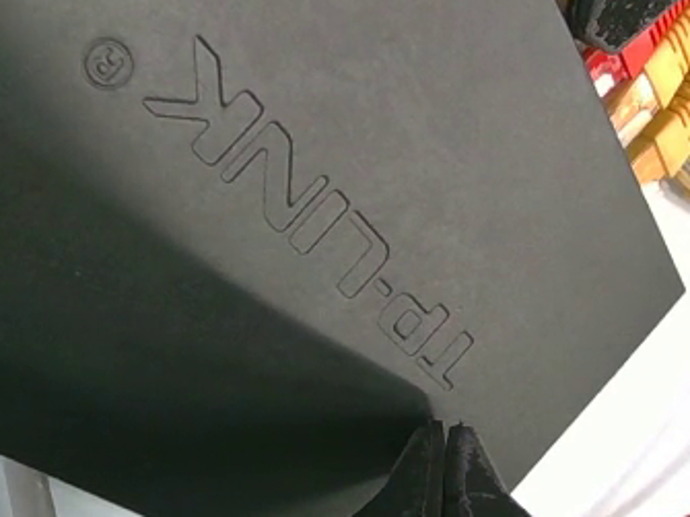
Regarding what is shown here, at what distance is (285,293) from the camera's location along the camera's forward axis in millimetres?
124

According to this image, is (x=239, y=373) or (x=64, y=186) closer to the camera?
(x=64, y=186)

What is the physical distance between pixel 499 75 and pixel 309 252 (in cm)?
4.1

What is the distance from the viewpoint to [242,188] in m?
0.114

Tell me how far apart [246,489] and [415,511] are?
43 mm

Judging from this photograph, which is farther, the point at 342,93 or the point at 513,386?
the point at 513,386

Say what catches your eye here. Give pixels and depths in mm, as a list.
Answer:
- switch (196, 159): 110 mm

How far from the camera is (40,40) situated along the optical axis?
0.317ft

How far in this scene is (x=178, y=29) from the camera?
0.103m

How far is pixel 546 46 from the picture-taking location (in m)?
0.132

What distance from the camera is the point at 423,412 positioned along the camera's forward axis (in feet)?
0.480

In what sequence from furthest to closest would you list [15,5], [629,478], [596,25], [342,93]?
[629,478], [596,25], [342,93], [15,5]

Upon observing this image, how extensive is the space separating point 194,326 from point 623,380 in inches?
5.81

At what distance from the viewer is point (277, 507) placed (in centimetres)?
13.8

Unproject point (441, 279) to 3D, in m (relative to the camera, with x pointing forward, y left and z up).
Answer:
(0.137, -0.017, -0.004)

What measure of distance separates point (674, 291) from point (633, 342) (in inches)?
0.57

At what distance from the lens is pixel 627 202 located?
0.500 feet

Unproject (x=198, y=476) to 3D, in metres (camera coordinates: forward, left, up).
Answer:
(0.128, 0.023, -0.035)
